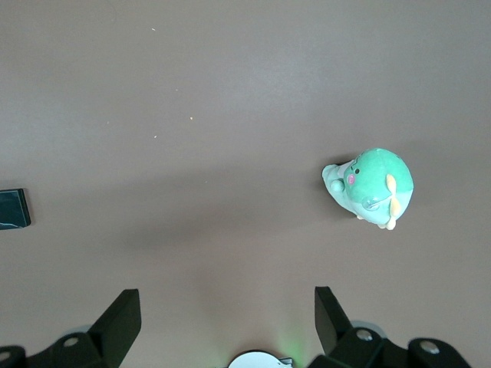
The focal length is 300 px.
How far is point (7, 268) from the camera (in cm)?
66.7
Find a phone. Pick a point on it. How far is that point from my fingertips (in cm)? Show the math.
Where the fingertips would meet: pixel (227, 293), depth ≈ 16.4 cm
Phone: pixel (14, 208), depth ≈ 61.7 cm
Ahead = object depth - fingertip depth = 61.7 - 16.4 = 45.3 cm
Right of the fingertips ≈ -47.9 cm
Down from the fingertips ≈ -1.0 cm
Straight-line distance = √(ahead² + right² + down²) = √(45.3² + (-47.9)² + (-1.0)²) = 65.9 cm
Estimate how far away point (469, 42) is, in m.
0.57
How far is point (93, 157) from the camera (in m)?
0.61
